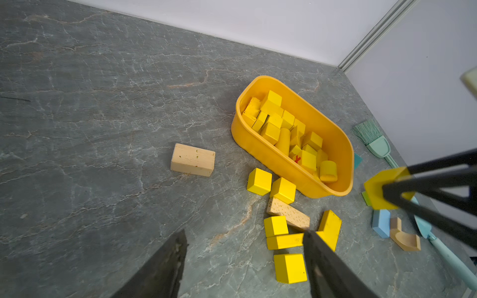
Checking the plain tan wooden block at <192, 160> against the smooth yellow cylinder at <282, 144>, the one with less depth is the plain tan wooden block.
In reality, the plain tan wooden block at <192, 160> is 3.8 cm wide.
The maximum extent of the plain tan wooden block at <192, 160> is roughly 5.9 cm.
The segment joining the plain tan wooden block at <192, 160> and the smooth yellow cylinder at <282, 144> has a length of 17.4 cm.
